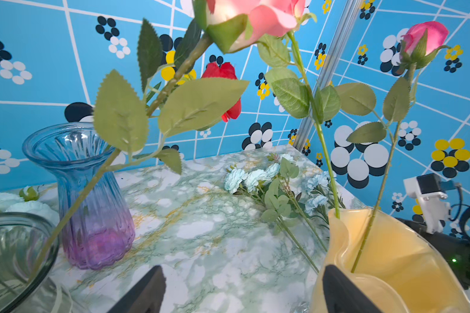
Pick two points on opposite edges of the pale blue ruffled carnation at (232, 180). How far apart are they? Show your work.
Actual size ≈ 7.3 cm
Edge pixels: (226, 190), (241, 168)
Apparent size = √((241 − 226)² + (190 − 168)²) = 27 px
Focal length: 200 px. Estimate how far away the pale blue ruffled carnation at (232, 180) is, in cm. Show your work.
Distance = focal length × actual size / apparent size = 200 × 7.3 / 27 = 54.1 cm
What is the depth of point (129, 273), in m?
0.358
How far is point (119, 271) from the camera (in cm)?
35.8
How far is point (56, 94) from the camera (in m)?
0.394
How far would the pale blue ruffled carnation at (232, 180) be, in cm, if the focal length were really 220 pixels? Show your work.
Distance = focal length × actual size / apparent size = 220 × 7.3 / 27 = 59.5 cm
